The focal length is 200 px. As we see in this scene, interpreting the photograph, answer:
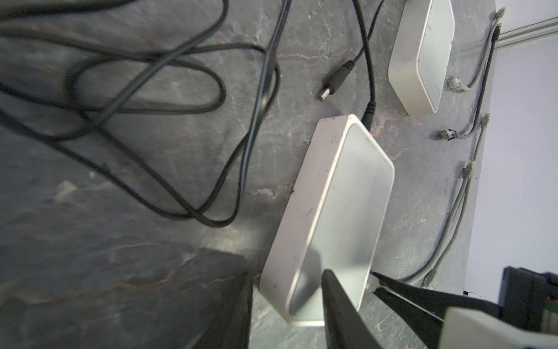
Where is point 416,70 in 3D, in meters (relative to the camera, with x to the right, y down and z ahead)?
(0.106, -0.075, 0.156)

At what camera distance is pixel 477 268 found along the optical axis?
1.793ft

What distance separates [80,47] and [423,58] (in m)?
0.21

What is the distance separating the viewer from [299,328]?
0.415 ft

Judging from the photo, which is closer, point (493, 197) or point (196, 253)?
point (196, 253)

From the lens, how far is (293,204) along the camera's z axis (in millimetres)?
108

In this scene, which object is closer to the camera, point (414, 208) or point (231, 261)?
point (231, 261)

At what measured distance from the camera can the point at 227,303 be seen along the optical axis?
0.07 m

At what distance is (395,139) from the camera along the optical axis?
19.1cm

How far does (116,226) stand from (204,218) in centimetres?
2.8

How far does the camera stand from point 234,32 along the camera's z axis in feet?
0.28

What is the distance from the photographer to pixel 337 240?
0.11m

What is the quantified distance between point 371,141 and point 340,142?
1.21 inches

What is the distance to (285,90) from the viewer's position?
10.4 cm

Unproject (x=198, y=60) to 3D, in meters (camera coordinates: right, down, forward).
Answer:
(-0.033, -0.041, 0.077)

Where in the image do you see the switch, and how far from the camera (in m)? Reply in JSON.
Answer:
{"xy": [338, 196], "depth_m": 0.103}

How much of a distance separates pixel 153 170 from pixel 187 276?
0.04m

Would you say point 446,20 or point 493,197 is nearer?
point 446,20
